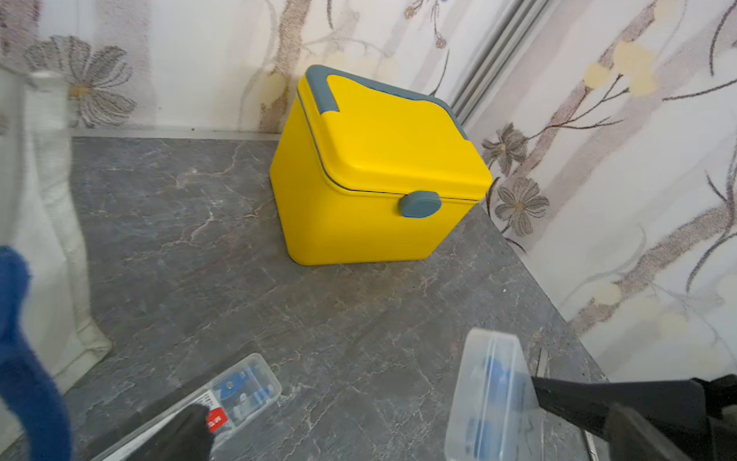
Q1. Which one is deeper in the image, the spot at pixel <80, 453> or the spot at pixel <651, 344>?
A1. The spot at pixel <651, 344>

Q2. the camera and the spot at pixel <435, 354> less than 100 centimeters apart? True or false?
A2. True

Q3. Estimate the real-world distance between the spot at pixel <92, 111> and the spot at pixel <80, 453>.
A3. About 31.3 centimeters

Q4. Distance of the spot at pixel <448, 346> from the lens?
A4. About 46.6 centimeters

